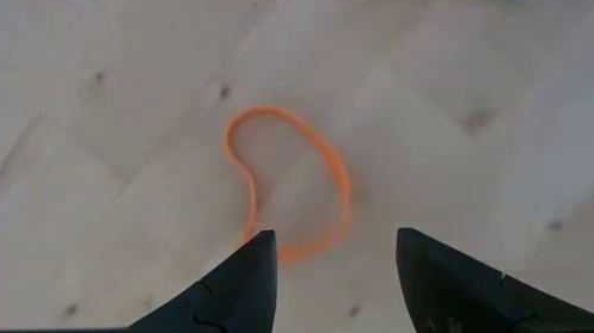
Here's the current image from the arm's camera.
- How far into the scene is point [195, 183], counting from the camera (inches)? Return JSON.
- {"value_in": 6.0}
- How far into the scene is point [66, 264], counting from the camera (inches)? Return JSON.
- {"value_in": 6.1}
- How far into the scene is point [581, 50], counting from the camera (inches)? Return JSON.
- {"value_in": 5.7}
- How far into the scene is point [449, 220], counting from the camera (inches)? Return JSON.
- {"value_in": 5.9}
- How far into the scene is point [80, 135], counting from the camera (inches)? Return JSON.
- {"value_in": 6.1}
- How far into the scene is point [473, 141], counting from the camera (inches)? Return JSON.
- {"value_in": 5.8}
